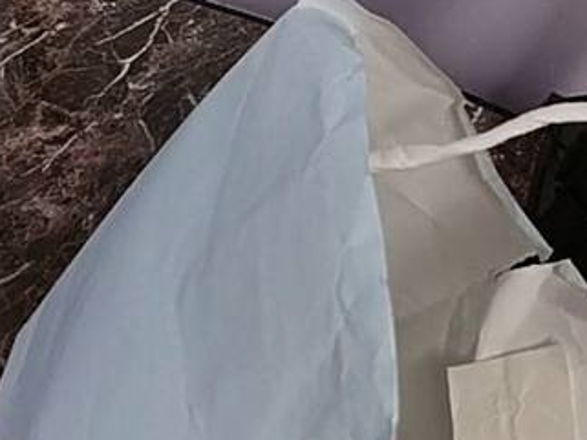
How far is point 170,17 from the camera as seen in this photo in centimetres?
63.0

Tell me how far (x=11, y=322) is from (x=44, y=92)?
23.9cm

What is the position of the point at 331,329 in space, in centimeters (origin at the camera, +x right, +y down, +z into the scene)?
(0.7, 1.9, 11.0)

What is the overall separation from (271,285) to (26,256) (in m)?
0.351

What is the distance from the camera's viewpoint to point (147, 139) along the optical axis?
1.667 feet

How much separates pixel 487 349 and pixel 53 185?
37.9cm

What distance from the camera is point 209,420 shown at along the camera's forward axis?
126mm

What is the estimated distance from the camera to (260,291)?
0.128m

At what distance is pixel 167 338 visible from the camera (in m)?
0.147

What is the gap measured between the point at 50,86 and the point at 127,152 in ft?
0.401

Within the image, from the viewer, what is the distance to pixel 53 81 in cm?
54.8

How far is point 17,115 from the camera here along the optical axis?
0.514 m

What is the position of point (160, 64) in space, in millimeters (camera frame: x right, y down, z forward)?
(-126, -148, 574)

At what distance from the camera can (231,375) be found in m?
0.126

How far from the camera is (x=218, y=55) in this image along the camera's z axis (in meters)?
0.592

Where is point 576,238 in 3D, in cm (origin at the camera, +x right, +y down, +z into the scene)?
(20.8, 1.0, 42.9)

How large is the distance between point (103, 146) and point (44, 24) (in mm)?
210
